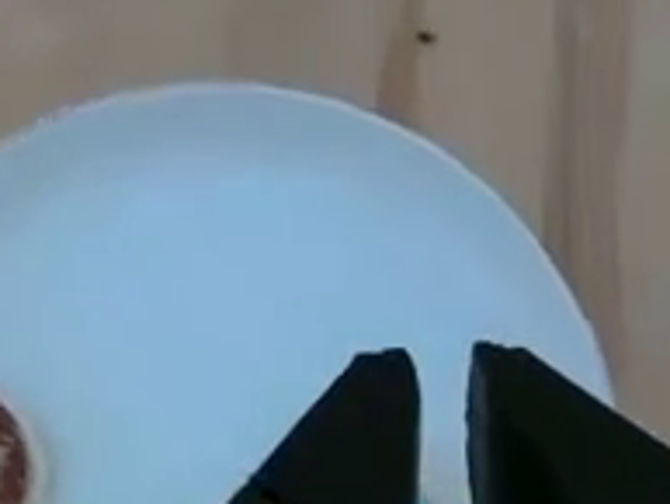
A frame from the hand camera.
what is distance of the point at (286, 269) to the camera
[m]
Its depth is about 0.304 metres.
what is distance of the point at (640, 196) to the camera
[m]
Its depth is about 0.320 metres.
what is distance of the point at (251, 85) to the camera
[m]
Its depth is about 0.298 metres.
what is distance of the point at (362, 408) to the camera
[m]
Its depth is about 0.090 metres.
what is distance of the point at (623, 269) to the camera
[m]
Its depth is about 0.314 metres.
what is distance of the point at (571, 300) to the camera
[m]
Its depth is about 0.286 metres.
